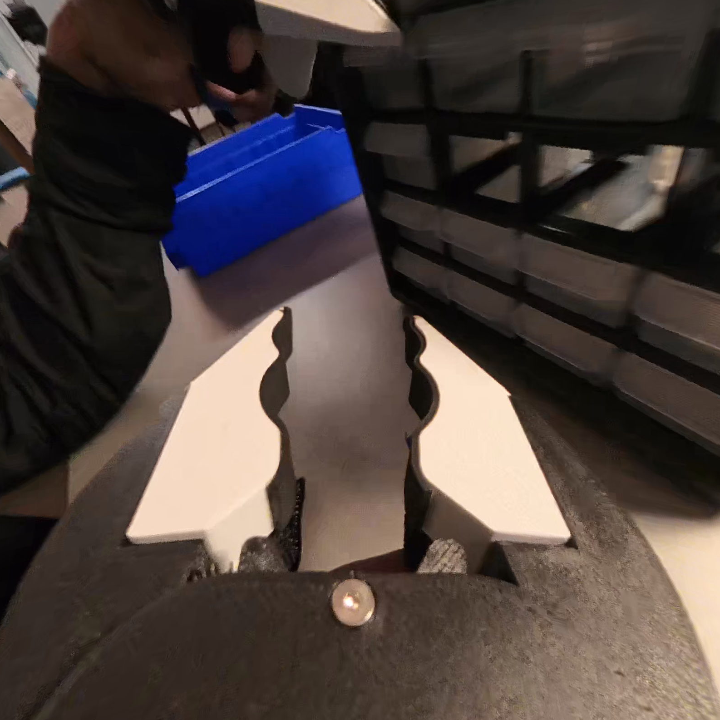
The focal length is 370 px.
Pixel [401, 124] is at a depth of 21 cm.
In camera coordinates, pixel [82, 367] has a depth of 29 cm.
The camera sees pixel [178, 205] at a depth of 41 cm.
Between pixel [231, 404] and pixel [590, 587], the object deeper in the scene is pixel [231, 404].
